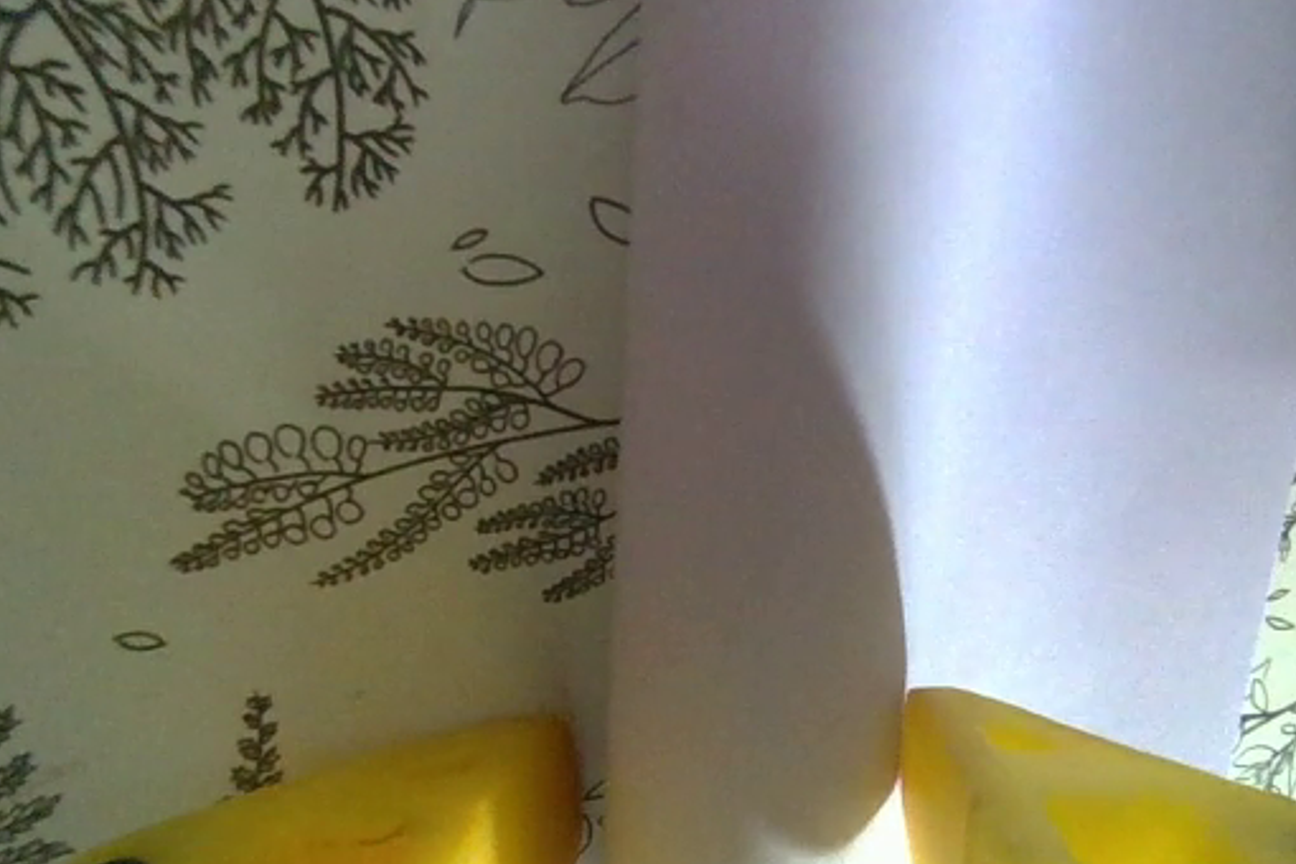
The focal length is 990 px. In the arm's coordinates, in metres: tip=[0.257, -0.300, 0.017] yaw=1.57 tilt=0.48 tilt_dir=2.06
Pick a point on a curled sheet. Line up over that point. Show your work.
Curled sheet: at (1010, 59)
Spot straight below the gripper: (729, 742)
Gap right in the picture: about 0.027 m
Gap up in the picture: about 0.062 m
Picture right, in the arm's axes = (cos(yaw), sin(yaw)) = (cos(1.57), sin(1.57)) = (0.001, 1.000)
Picture up, in the arm's axes = (-sin(yaw), cos(yaw)) = (-1.000, 0.001)
Move = gap right * picture right + gap up * picture up = 0.027 * (0.001, 1.000) + 0.062 * (-1.000, 0.001) = (-0.062, 0.027) m
New position = tip + move = (0.257, -0.300) + (-0.062, 0.027) = (0.195, -0.273) m
Distance to move = sqrt((-0.062)^2 + 0.027^2) = 0.068 m
Lined up already (within 0.02 m)? 0.068 >= 0.02, so no
